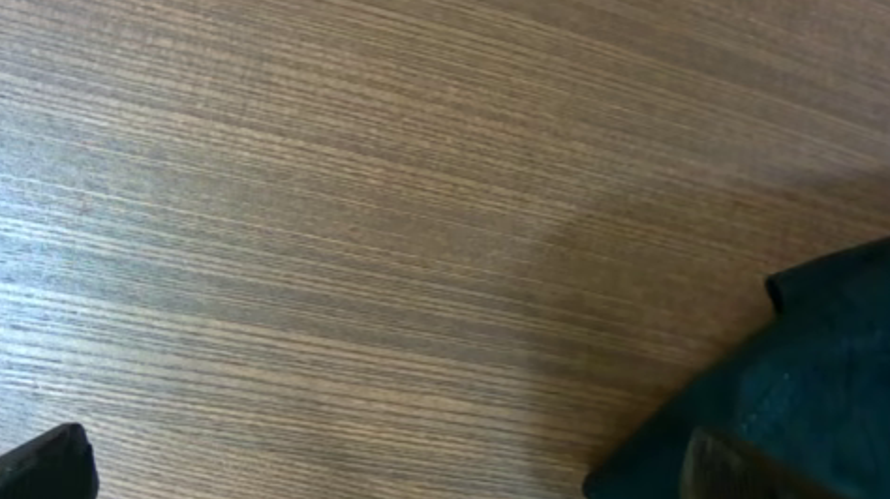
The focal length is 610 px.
Please find the distance between the fabric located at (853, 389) and the gripper's fingertips.
a) 6.6 cm
b) 12.2 cm
c) 22.5 cm
c
